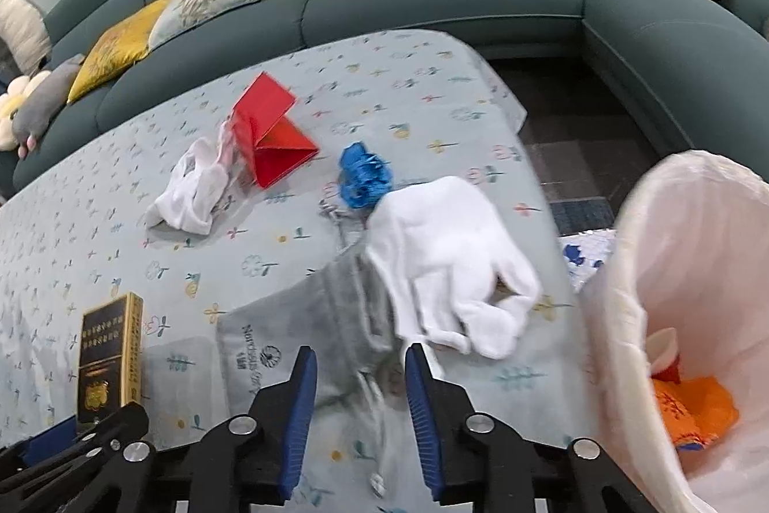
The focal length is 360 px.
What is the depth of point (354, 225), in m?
0.220
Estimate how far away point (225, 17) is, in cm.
75.5
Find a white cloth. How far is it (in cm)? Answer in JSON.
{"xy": [453, 262], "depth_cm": 16.7}
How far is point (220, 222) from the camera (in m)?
0.255
